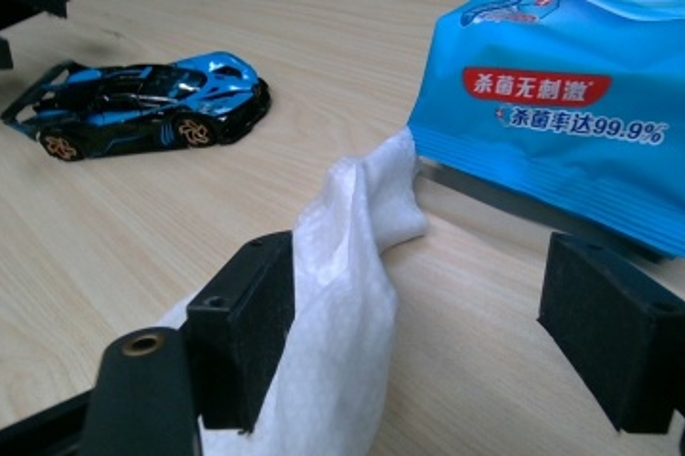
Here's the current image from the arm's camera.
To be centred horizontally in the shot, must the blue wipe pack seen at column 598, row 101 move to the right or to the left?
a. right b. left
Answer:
b. left
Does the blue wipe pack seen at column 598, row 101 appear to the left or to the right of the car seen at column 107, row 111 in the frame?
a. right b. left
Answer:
a. right
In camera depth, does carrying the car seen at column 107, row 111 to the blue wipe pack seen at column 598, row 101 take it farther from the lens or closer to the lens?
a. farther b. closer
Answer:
b. closer
